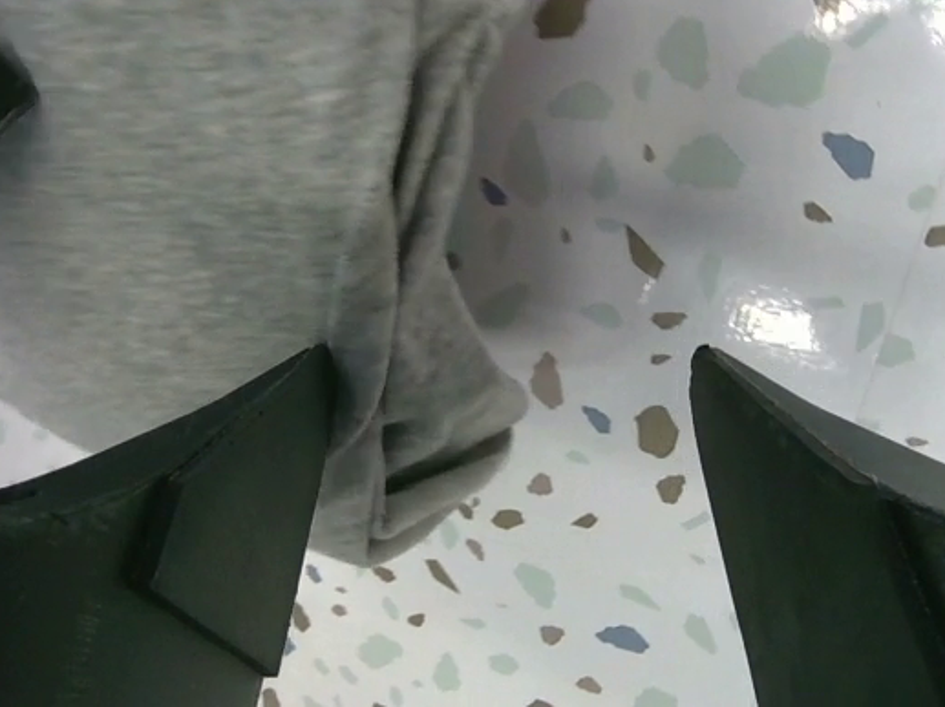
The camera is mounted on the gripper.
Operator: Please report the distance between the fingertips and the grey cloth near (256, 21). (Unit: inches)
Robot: 3in.
